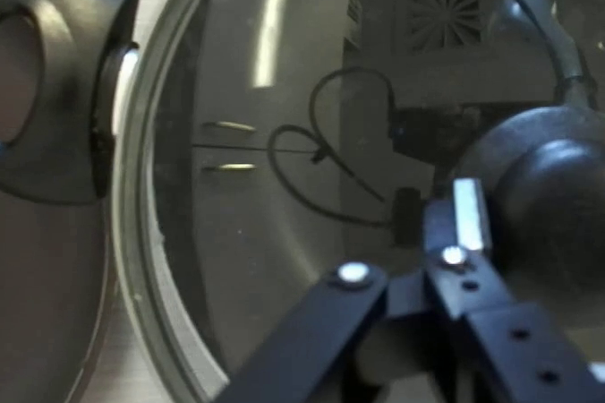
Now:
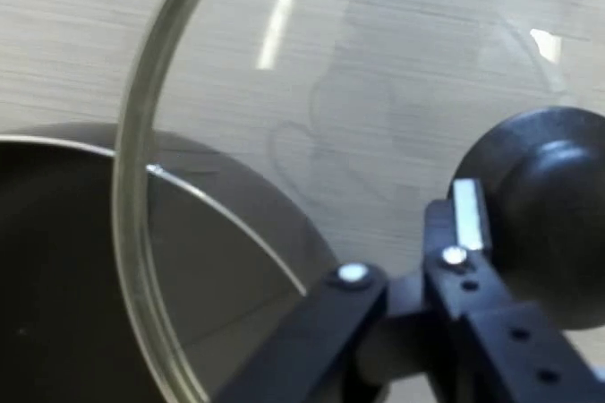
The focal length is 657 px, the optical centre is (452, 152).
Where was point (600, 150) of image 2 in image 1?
moved
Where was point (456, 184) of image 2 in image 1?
moved
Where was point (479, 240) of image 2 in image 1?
moved
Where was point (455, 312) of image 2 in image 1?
on the gripper
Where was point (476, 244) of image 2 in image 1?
moved
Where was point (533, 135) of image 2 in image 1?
moved
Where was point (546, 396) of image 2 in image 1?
on the gripper
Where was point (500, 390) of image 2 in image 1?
on the gripper
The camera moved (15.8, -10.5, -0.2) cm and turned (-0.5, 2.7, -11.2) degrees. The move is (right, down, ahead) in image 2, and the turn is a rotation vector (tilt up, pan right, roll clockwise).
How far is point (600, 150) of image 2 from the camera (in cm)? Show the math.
Match in image 1: it moved, so can't triangulate
Depth by eye ≈ 15.6 cm
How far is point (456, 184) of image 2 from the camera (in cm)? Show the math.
Match in image 1: it moved, so can't triangulate
Depth by eye ≈ 16.2 cm
